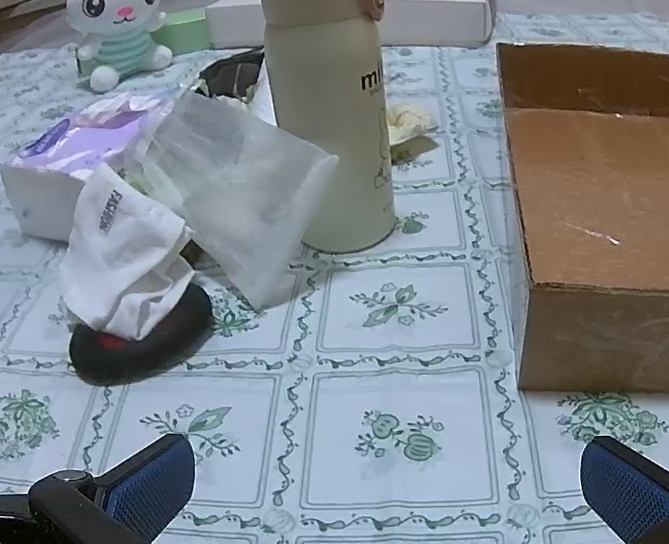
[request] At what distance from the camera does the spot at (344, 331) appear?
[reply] 31.8cm
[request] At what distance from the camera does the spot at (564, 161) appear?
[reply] 43.5cm
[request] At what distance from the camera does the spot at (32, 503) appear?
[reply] 8.5cm
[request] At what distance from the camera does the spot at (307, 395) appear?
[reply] 28.7cm
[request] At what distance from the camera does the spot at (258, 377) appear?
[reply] 29.9cm
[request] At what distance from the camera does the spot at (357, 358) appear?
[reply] 30.1cm
